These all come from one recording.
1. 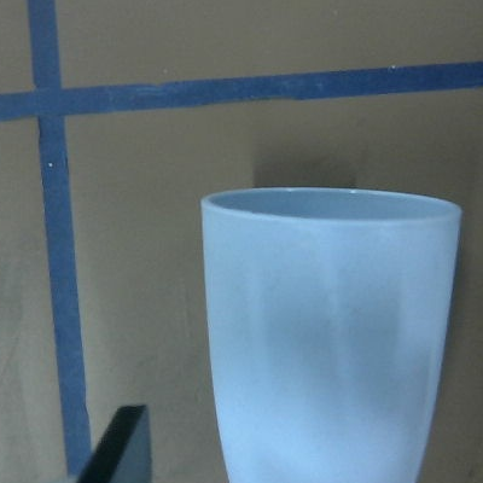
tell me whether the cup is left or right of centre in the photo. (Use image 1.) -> right
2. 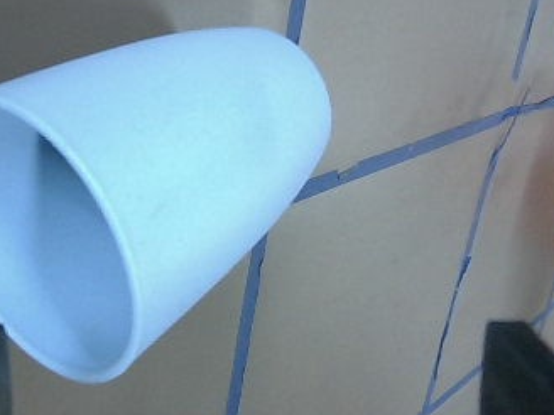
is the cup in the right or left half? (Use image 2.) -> left
